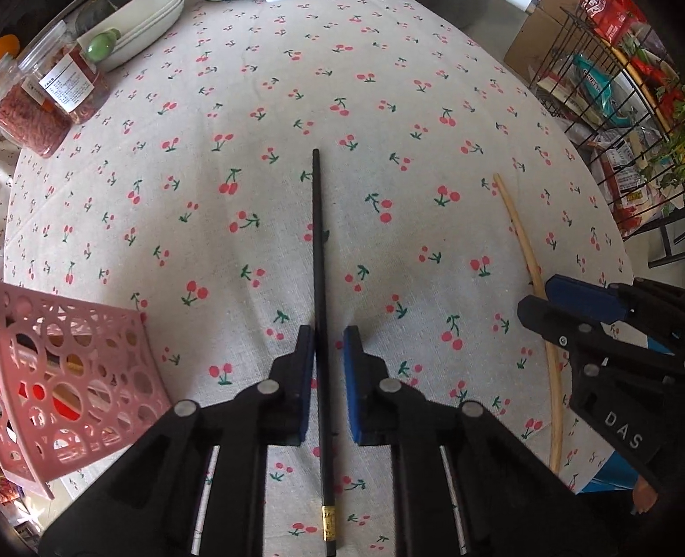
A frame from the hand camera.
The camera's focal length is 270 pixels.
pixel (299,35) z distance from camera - 16 cm.
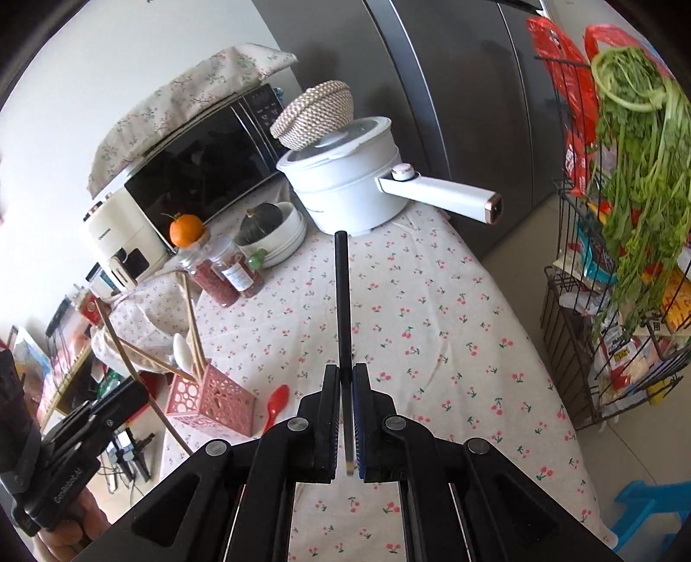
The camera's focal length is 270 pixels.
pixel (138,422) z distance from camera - 86 cm.
